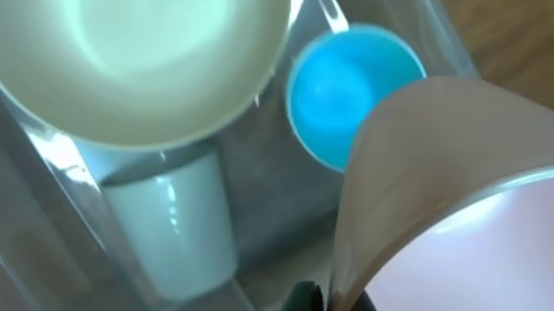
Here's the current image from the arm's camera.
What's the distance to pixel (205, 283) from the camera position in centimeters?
roughly 34.0 centimeters
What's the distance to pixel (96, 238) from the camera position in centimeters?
roughly 39.2 centimeters
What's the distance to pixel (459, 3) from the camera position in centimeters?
roughly 37.0 centimeters
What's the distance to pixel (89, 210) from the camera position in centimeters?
roughly 38.9 centimeters
